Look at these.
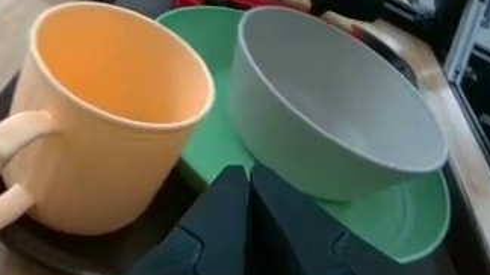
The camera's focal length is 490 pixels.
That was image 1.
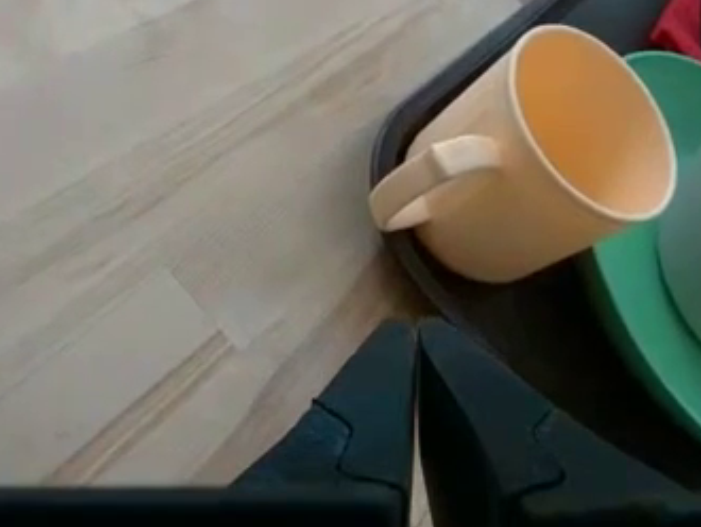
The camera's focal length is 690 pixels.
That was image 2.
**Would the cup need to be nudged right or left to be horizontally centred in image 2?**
left

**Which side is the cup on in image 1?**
left

